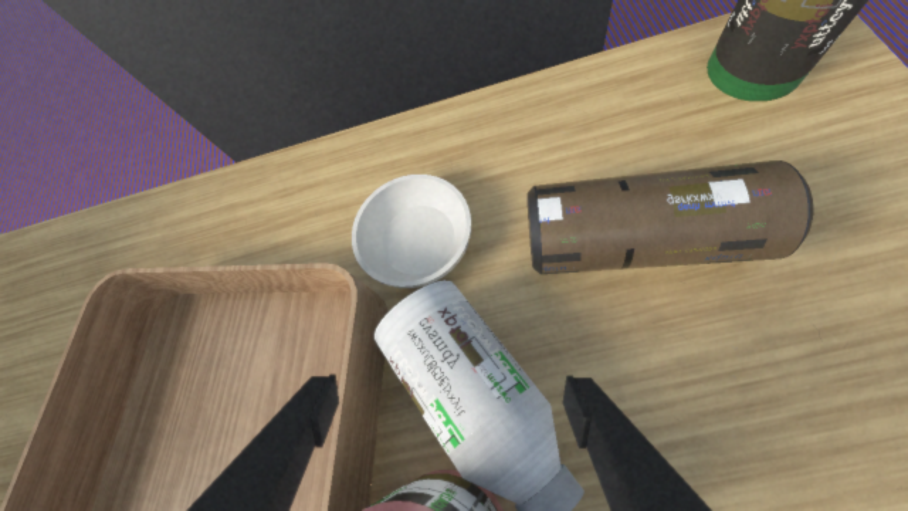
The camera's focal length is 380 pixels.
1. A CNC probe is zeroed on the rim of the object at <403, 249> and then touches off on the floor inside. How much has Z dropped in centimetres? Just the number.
1.9
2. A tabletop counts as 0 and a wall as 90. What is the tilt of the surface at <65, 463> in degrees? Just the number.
90
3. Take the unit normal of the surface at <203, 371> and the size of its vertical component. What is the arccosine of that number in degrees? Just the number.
0
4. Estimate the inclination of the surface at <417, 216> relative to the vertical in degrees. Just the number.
90
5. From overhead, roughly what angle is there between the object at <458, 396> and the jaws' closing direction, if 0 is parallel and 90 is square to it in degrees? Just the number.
53
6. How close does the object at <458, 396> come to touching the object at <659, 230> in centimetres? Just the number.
4.2
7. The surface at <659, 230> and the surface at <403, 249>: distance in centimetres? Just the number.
15.7
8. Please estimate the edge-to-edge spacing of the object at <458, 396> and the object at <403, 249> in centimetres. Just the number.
1.2
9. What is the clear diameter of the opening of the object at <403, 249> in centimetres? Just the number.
7.4
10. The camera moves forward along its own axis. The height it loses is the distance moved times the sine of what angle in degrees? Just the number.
66
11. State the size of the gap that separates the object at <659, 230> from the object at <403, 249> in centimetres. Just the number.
3.6
